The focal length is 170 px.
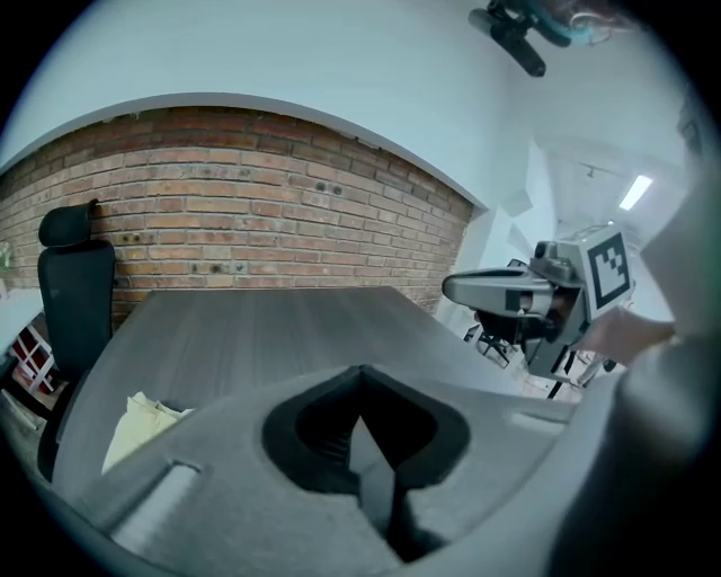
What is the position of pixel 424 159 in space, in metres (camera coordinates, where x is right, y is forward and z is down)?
(0.269, 0.590, -0.519)

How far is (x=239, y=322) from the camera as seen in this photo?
40.0 centimetres

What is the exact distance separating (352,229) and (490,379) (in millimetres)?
762

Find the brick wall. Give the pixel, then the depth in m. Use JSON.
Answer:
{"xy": [259, 191], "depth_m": 0.505}

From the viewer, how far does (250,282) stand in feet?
2.05

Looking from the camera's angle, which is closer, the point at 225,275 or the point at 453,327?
the point at 225,275

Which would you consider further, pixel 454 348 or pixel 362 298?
pixel 362 298

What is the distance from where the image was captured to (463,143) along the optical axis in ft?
2.09

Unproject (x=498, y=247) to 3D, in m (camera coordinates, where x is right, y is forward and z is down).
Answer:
(1.091, 1.102, -0.286)

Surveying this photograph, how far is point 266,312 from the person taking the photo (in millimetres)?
471

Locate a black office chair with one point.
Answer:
[74, 293]

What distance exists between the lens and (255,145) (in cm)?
42.6

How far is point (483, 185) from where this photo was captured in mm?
832

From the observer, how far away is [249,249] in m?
0.57

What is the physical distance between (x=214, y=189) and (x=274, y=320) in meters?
0.49

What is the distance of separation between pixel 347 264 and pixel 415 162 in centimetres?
56.7

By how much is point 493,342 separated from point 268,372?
2416 mm

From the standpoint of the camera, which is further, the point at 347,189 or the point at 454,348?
the point at 347,189

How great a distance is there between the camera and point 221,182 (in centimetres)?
42.7
